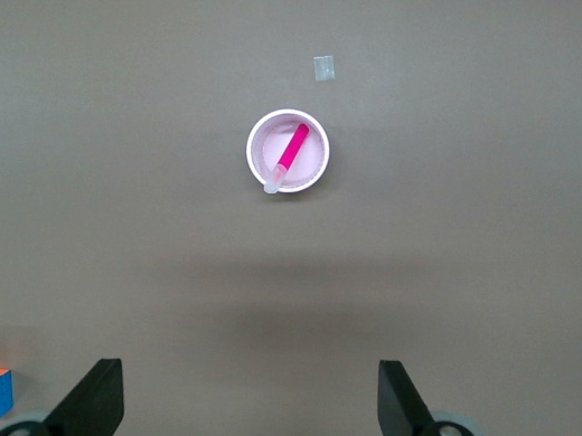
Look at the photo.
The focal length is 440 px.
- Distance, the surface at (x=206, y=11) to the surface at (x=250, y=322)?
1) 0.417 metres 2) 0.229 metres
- 1
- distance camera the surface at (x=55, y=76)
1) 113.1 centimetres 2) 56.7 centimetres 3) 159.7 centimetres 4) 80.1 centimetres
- 2
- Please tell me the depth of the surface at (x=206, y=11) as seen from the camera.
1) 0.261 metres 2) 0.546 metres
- 2
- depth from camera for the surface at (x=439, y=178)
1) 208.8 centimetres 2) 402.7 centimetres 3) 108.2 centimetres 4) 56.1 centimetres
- 4
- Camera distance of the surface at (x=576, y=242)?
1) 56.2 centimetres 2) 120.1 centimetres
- 1
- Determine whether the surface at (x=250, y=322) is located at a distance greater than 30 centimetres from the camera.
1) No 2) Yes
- 2
